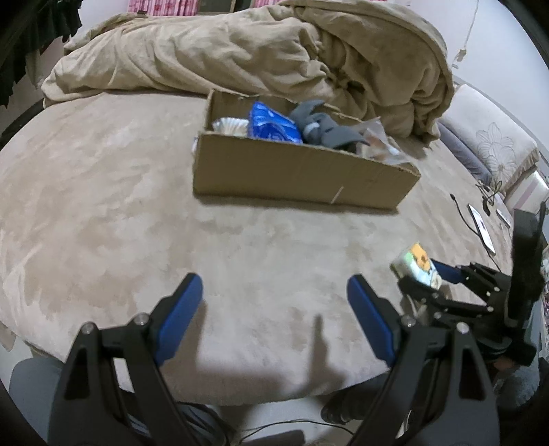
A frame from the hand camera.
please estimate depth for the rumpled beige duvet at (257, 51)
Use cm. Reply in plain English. Along the camera's viewing axis, the rumpled beige duvet at (257, 51) is 30 centimetres out.
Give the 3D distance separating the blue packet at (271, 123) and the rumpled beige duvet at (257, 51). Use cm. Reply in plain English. The direct distance between the blue packet at (271, 123) and the rumpled beige duvet at (257, 51) works out to 25 centimetres.
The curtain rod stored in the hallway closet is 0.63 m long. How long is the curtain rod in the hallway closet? The curtain rod in the hallway closet is 0.63 m long.
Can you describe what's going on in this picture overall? Black robotic grippers with blue fingertips reach in over a beige surface, and the one on the right is by a small white and orange item. Further back is an open container filled with assorted things, including something shiny and blue. Bunched-up fabric lies behind it.
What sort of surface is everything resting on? A bed with a beige sheet
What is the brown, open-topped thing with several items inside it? It is an open cardboard box.
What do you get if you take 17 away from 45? 28
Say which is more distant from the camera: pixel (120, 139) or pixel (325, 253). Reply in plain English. Between pixel (120, 139) and pixel (325, 253), the object deeper in the scene is pixel (120, 139).
